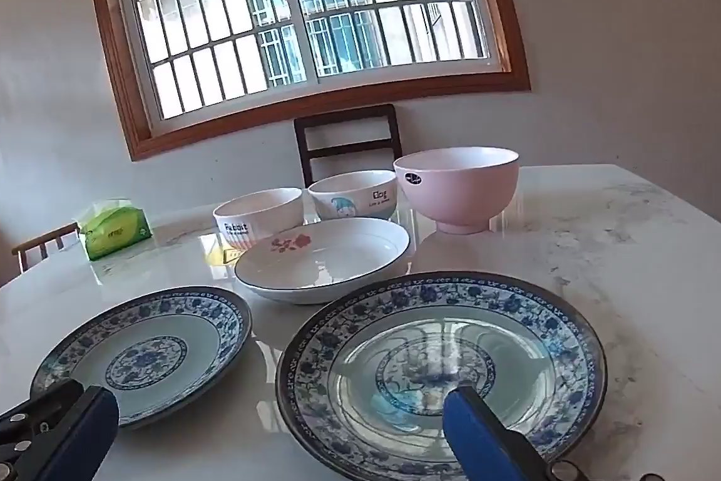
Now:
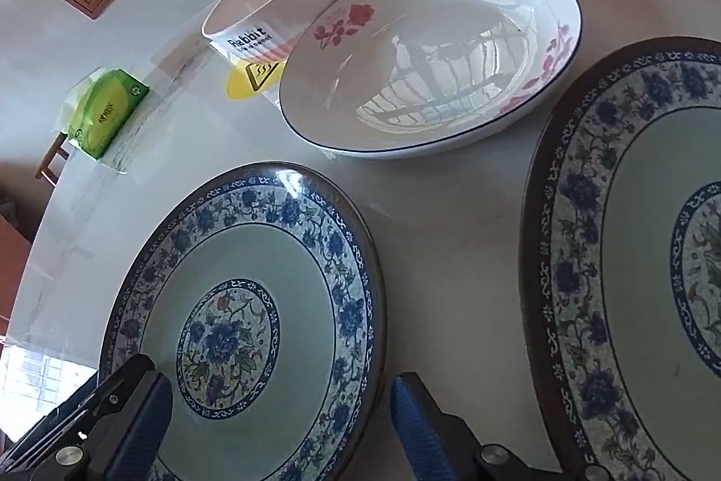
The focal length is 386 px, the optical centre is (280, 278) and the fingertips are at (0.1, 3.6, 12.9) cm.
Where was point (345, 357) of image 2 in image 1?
[217, 364]
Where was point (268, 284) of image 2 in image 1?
[187, 340]
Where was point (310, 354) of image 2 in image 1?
[196, 369]
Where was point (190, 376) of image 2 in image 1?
[116, 371]
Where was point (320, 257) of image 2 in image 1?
[221, 332]
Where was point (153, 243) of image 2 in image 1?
[125, 306]
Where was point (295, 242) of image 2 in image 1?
[211, 325]
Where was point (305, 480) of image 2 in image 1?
[164, 406]
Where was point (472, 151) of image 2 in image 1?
[319, 310]
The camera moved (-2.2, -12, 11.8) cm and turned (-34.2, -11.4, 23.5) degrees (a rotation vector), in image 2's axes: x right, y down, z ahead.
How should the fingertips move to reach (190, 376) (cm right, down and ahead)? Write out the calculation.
Same point in image 1: (116, 371)
Lens distortion: too large to triangulate
Depth by eye ≈ 20.4 cm
Right of the camera ≈ -4.9 cm
Down from the camera ≈ 5.4 cm
From the fingertips = (right, down, depth) - fingertips = (-4.9, 5.4, 20.4) - (0.1, 3.6, 12.9) = (-5.0, 1.8, 7.5) cm
Between the fingers? no
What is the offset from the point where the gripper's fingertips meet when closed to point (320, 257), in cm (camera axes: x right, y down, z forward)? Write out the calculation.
Same point in image 1: (221, 332)
Lens distortion: small
Without the rotation = (221, 332) rotated by (34.2, 11.4, -23.5) degrees = (274, 100)
Parallax in y = 100 - 257 = -157 px
Pixels from centre = 100 - 278 = -178 px
Depth = (focal length · move down - pixels from centre · move ahead) / parallax = (386 · (-12) - (-178) · 11.8) / (-157) = (-4632 - (-2100.4)) / (-157) = -2531.6 / (-157) = 16.1 cm
Right of the camera = (x - centre x) · depth / focal length = (320 - 280) · 16.1 / 386 = 1.7 cm
Down from the camera = (y - centre y) · depth / focal length = (257 - 278) · 16.1 / 386 = -0.9 cm
From the fingertips = (right, down, depth) - fingertips = (1.7, -0.9, 16.1) - (0.1, 3.6, 12.9) = (1.6, -4.5, 3.2) cm
Between the fingers? no
